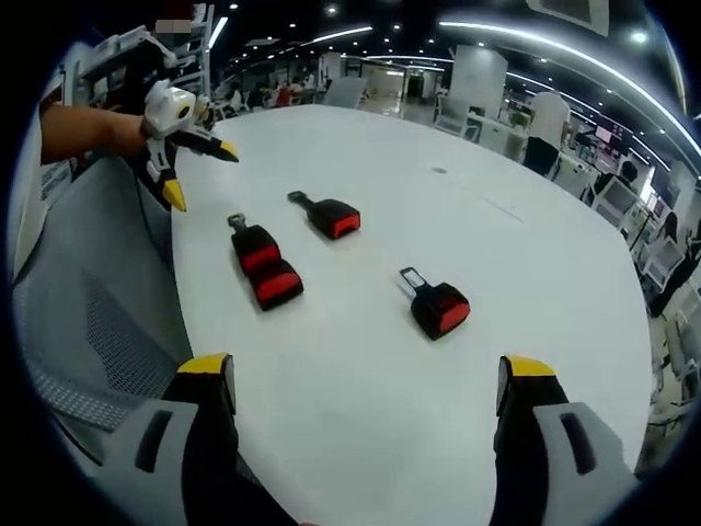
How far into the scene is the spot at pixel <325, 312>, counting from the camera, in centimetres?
~23.6 cm
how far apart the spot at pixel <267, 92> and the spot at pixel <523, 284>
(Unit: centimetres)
~528.7 cm
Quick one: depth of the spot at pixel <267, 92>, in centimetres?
~358.9 cm
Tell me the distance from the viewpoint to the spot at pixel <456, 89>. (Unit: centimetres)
~343.9 cm
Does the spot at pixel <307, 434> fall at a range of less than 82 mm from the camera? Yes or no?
No
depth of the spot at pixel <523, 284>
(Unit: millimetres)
~291 mm
